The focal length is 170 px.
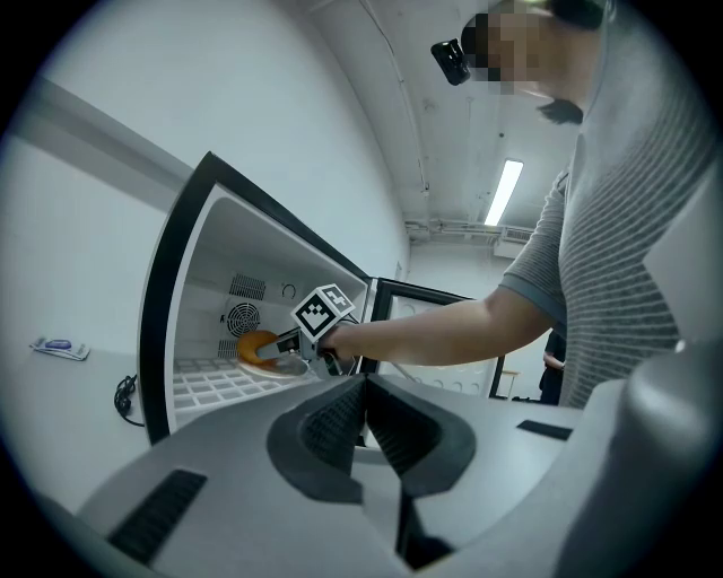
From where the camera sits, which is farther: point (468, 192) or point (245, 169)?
point (468, 192)

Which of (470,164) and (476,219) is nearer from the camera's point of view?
(470,164)

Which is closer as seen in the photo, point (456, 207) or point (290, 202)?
point (290, 202)

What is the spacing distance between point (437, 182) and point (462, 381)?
2779mm

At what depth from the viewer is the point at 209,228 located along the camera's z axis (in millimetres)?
174

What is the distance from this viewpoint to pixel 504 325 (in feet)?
0.593

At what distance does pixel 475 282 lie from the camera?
3.196 meters

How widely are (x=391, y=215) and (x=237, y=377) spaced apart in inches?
104.50

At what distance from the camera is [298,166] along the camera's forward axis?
0.870 m

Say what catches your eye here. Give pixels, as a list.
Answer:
- fridge (182, 294)

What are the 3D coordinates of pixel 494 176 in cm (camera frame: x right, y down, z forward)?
(187.9, -160.5, 180.4)

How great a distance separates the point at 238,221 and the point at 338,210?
4.136 feet

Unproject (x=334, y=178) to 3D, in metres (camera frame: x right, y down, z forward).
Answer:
(-0.213, -0.862, 1.188)

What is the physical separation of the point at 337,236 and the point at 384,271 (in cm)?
126.3

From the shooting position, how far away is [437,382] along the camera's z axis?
1.299 feet

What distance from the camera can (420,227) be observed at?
3.293m

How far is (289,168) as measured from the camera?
2.696 ft

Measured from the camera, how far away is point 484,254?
3218 millimetres
